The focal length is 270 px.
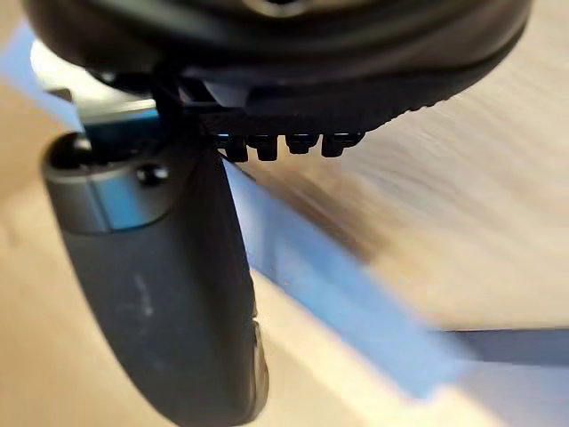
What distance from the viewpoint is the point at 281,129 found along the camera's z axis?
7.5 centimetres

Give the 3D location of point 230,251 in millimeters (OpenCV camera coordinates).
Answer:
(-15, 9, 71)

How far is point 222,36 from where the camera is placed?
4.0 centimetres

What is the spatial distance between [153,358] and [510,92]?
161 millimetres

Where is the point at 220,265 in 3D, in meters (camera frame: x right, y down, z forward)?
(-0.016, 0.012, 0.064)

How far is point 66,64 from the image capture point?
1.88 inches

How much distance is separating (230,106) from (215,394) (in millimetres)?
71

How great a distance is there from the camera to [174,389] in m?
0.07

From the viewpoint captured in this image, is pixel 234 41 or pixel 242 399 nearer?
pixel 234 41

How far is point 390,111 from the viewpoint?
0.06 meters

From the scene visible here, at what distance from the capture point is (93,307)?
56 mm

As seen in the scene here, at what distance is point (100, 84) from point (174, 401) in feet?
0.24

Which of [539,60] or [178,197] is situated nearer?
[178,197]

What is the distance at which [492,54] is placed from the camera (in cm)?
4.9

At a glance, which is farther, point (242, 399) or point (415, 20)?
point (242, 399)

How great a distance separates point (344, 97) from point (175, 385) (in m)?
0.08

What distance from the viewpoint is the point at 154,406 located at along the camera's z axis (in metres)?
0.07

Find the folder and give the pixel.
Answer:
(356, 303)
